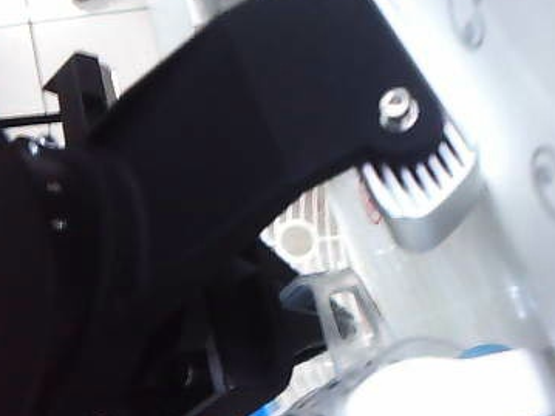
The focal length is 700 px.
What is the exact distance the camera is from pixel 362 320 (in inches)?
7.79

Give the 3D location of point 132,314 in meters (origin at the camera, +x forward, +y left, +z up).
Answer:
(0.149, 0.029, -0.021)

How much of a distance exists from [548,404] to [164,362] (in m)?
0.08

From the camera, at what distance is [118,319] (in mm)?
148

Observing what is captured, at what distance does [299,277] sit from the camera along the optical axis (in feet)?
0.67

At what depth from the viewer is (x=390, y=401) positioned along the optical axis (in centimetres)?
14.4

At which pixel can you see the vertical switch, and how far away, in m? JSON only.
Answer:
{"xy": [439, 405], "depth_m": 0.146}

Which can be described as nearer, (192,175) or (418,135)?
(418,135)

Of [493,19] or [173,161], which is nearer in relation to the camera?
[493,19]

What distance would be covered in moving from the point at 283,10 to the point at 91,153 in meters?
0.06

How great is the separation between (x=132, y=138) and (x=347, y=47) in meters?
0.06

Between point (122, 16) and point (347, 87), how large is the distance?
109.8cm

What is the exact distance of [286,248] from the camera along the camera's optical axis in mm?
392

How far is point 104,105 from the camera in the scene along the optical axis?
0.686ft

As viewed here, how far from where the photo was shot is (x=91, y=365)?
0.15 meters

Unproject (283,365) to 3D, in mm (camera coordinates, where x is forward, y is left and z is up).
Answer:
(167, -2, -36)

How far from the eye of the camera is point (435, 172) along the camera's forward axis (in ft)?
0.44
